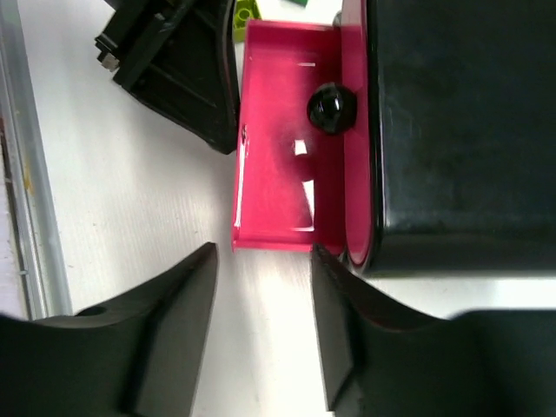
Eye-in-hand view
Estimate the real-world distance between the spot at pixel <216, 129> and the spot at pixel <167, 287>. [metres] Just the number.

0.157

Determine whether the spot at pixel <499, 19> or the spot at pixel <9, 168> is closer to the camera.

spot at pixel <499, 19>

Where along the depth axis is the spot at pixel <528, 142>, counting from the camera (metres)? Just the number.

0.167

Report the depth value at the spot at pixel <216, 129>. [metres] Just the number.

0.230

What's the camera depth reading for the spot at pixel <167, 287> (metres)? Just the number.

0.094

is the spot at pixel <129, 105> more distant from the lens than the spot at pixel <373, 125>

Yes

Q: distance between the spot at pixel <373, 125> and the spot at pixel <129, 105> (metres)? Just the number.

0.281

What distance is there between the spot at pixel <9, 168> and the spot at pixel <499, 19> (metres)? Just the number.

0.427

